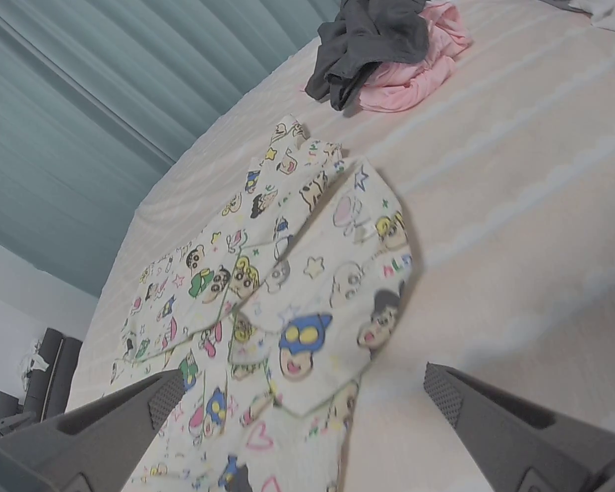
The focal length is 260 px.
[request] Taking depth into account, what's the distance between point [373, 426] and point [481, 369]?
(A) 7.6cm
(B) 13.8cm
[reply] A
[request] Now find how far point [283, 171] is from point [235, 408].
(A) 31.0cm
(B) 64.0cm
(C) 132.4cm
(D) 273.8cm
[reply] A
[request] Estimate, in the real 3D scene, the distance from point [158, 50] to point [381, 342].
(A) 157.0cm
(B) 73.4cm
[reply] A
